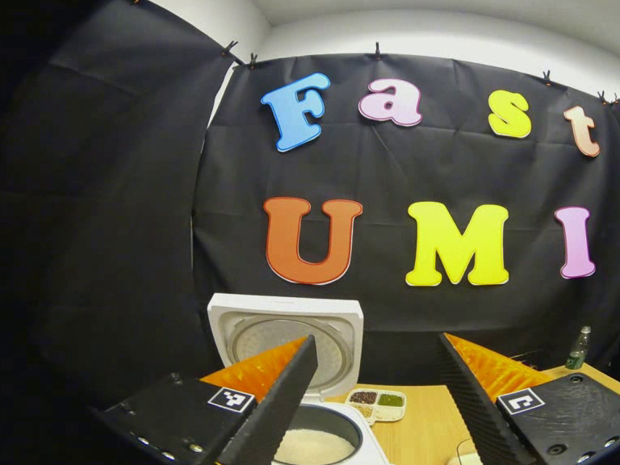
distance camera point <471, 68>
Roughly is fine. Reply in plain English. The scene depth at point <471, 68> is 659 millimetres.
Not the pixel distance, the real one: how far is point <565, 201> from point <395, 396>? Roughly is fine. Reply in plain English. Taking depth into account, point <565, 201> and point <395, 396> are 927 millimetres apart.
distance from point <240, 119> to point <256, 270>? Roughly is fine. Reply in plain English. Point <240, 119> and point <256, 270> are 620 millimetres apart.
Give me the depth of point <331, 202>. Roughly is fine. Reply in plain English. The image puts point <331, 202> at a depth of 789 millimetres.
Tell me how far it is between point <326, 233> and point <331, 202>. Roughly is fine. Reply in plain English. Point <326, 233> and point <331, 202> sit about 111 millimetres from each other.
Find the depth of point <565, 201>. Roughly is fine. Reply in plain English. Relative to the camera, point <565, 201> sits at a depth of 550 millimetres.
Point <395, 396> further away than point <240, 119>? nope
